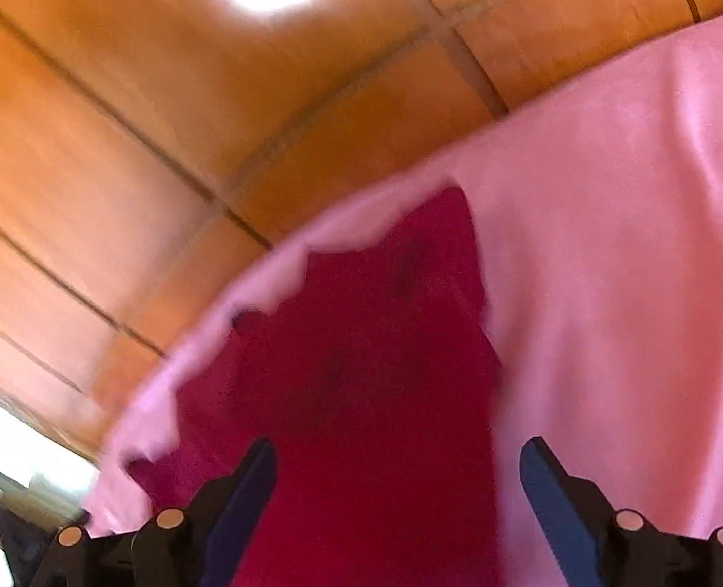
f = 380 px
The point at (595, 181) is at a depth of 9.4 inches.
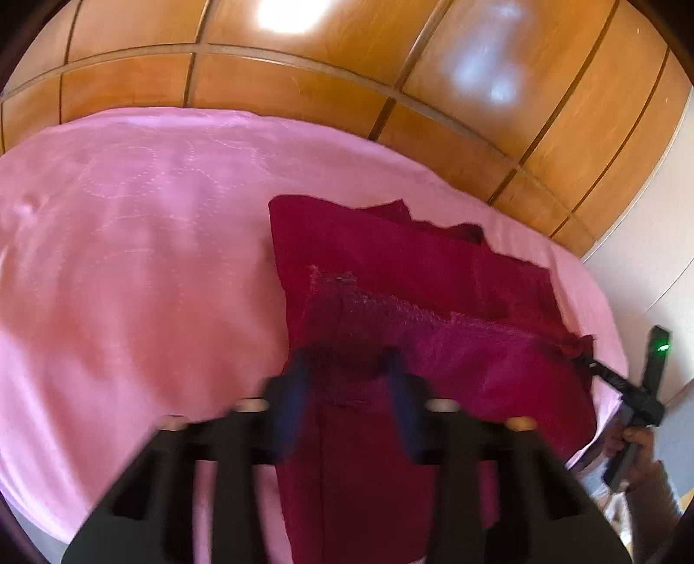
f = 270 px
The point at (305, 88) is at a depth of 15.0 inches.
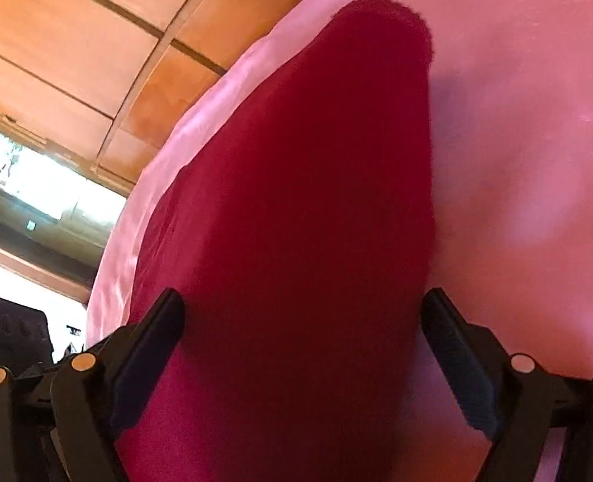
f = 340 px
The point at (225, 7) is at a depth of 17.8 inches.
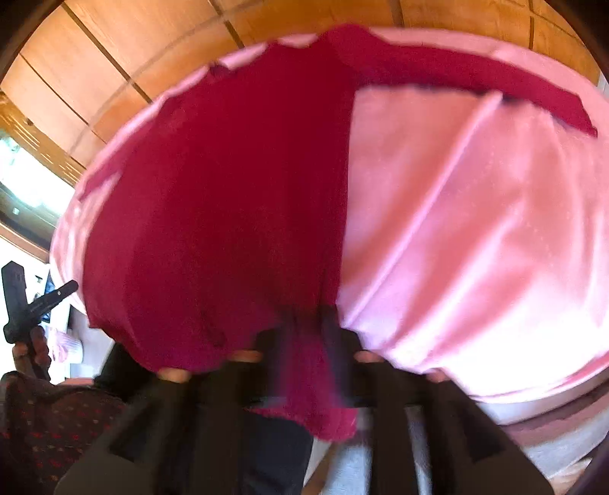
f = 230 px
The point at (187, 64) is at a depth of 18.0 inches.
